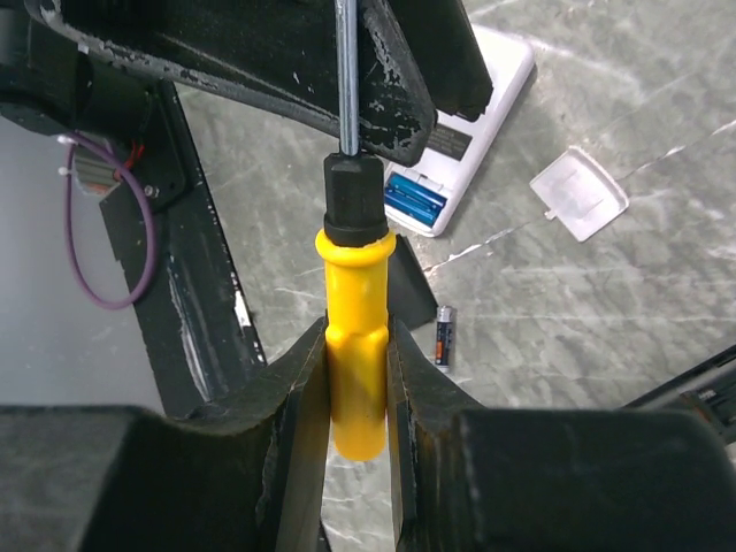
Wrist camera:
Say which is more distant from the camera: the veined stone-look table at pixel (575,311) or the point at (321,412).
The veined stone-look table at pixel (575,311).

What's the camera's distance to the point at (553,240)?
About 277mm.

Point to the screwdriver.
(351,270)

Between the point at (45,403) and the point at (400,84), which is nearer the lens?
The point at (400,84).

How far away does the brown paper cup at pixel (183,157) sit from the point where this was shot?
I don't see the brown paper cup anywhere in the frame.

